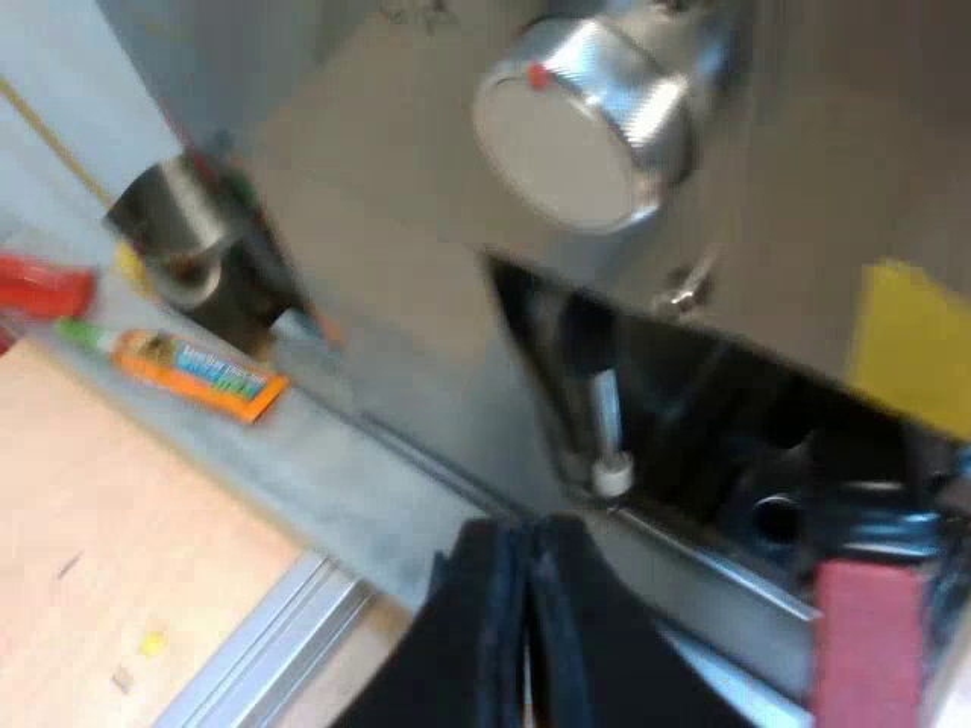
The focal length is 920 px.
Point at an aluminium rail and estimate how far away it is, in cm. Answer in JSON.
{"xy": [266, 645], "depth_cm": 37.5}
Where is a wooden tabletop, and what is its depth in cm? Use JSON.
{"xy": [106, 533], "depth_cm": 44.6}
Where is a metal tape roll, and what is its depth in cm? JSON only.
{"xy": [184, 228], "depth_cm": 43.8}
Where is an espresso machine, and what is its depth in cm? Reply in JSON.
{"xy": [410, 302], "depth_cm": 29.4}
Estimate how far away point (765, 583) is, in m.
0.333
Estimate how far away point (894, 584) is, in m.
0.196
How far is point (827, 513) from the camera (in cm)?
20.9
